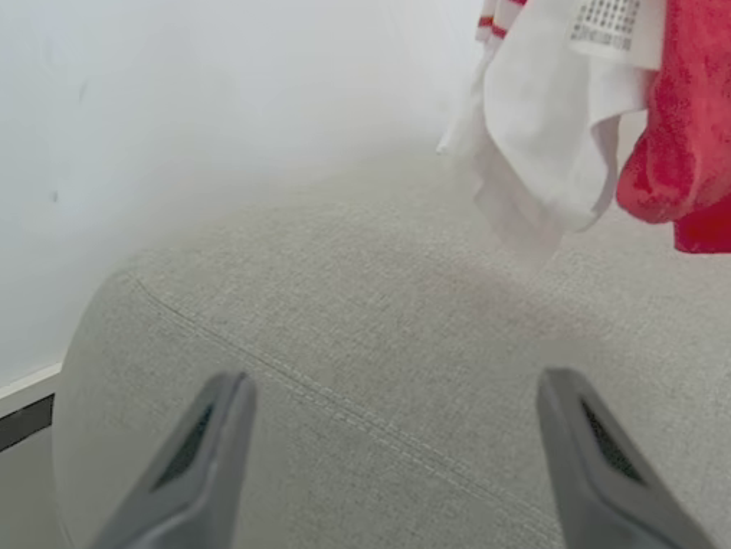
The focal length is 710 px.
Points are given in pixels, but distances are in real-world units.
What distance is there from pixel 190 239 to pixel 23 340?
0.322 m

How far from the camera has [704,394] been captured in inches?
14.88

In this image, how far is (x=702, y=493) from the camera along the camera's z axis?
12.67 inches

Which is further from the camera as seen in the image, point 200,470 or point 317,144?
point 317,144

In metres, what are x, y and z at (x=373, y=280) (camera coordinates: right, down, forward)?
(0.006, 0.004, 0.431)

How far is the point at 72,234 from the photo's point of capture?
0.685 metres

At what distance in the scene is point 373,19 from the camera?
95.3cm

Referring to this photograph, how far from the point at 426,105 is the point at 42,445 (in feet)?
2.564

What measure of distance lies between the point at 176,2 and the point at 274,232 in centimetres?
33.2

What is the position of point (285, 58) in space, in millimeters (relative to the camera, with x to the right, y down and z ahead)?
(-92, -250, 844)

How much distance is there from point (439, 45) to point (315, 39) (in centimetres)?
32.0

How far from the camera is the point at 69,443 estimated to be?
0.452m

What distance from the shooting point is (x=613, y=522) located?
76mm

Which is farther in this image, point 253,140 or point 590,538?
point 253,140

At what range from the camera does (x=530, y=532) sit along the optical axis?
0.313 metres

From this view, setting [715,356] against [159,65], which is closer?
[715,356]

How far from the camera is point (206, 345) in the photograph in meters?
0.396

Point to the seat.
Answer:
(538,507)
